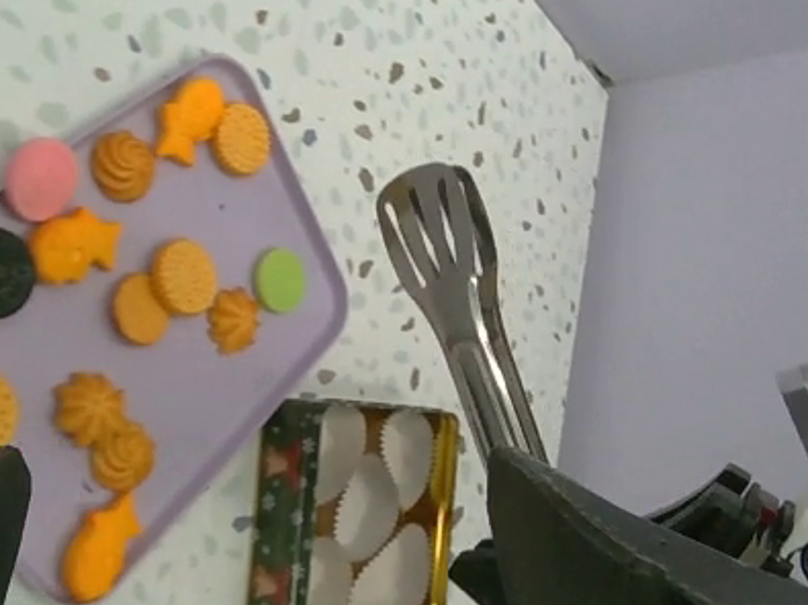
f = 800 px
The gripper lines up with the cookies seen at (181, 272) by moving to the left.
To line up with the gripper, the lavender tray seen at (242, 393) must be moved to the right in this image.
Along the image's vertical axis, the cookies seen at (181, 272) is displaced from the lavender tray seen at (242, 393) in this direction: up.
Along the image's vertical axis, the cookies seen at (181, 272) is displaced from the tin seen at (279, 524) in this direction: up.
